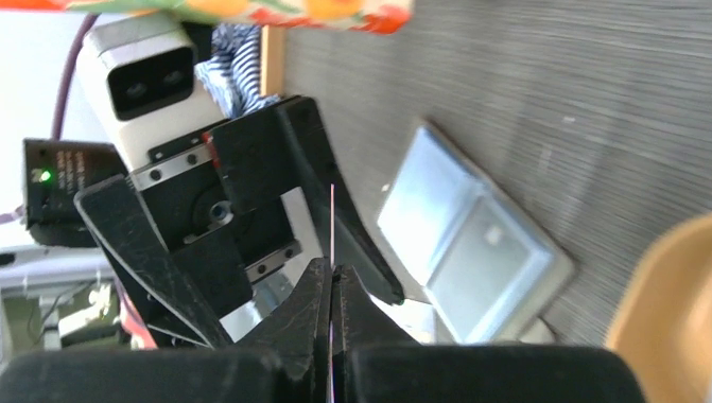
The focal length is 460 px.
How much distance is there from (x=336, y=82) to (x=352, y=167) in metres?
0.089

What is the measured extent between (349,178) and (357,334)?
35.9cm

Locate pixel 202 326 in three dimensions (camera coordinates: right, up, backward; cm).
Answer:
(-6.6, -5.3, -19.2)

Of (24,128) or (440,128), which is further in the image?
(24,128)

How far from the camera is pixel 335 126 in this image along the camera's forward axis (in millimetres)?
464

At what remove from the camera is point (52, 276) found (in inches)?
35.69

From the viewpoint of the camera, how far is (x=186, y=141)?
0.778 feet

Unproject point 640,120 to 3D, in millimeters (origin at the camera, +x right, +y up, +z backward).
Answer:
(132, 38, -216)

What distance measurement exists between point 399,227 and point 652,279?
200 millimetres

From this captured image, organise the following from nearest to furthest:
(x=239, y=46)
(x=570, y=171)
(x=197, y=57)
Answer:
(x=197, y=57), (x=570, y=171), (x=239, y=46)

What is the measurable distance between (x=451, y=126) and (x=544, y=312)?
0.448 ft

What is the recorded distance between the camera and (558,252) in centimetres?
25.2

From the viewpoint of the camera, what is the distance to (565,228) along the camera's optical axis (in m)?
0.250

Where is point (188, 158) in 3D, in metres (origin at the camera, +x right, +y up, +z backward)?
(-0.086, 0.022, -0.233)

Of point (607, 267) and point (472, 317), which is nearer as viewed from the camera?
point (607, 267)

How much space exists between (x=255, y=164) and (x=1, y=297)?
0.913 metres

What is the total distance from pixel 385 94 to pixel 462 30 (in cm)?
9.3

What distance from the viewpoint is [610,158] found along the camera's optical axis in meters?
0.228

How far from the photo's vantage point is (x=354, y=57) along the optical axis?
0.427 meters

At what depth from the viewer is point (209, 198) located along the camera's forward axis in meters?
0.248

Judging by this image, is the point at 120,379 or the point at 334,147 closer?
the point at 120,379

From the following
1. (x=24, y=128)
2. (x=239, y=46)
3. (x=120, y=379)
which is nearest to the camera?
(x=120, y=379)

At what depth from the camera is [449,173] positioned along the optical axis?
1.022 ft
